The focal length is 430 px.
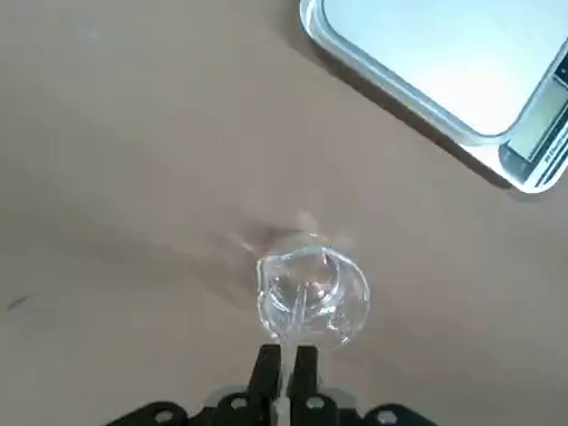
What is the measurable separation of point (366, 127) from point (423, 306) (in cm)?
13.3

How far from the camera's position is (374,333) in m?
0.304

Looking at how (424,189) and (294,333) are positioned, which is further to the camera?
(424,189)

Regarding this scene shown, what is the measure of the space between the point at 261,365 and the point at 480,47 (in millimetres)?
223

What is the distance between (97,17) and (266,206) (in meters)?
0.152

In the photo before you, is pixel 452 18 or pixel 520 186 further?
pixel 520 186

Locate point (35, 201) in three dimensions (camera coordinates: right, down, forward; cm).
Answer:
(-15.4, -0.7, 27.9)

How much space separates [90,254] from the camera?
0.934 feet

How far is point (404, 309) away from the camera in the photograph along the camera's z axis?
30.3cm

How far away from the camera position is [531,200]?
11.80 inches

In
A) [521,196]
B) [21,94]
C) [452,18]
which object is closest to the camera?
[452,18]

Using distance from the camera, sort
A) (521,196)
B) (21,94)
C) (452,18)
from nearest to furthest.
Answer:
(452,18)
(21,94)
(521,196)

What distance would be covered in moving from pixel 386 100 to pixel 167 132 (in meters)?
0.143

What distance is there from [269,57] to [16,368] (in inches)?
10.27

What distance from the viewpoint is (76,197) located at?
0.280m

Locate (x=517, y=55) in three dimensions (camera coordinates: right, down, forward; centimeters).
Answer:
(13.9, -9.4, 25.1)

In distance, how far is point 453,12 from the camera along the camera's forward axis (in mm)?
247

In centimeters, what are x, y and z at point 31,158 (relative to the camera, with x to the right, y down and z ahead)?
(-15.4, -3.3, 27.6)

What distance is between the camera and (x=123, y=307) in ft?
0.952

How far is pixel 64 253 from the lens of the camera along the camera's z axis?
0.931ft

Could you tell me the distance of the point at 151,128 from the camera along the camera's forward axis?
0.278m

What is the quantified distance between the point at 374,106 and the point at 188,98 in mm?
120
